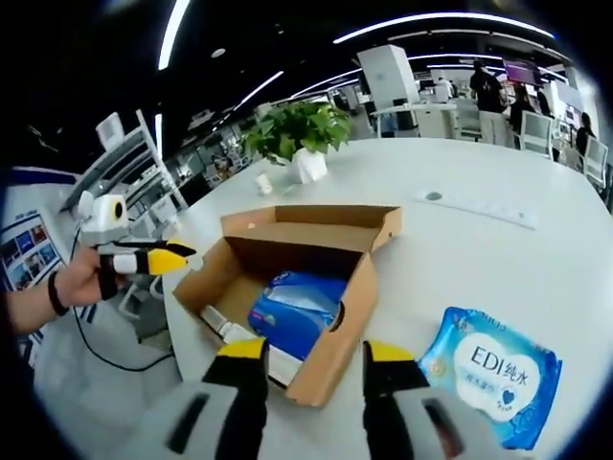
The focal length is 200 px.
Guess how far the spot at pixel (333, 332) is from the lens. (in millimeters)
160 mm

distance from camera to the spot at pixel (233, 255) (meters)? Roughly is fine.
0.39 m

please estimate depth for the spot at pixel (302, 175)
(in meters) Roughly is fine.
0.69 m

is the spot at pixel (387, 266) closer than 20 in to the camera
yes

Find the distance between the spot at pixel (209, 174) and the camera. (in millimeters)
4435 mm

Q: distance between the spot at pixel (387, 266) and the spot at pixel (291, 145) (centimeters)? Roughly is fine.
45 cm

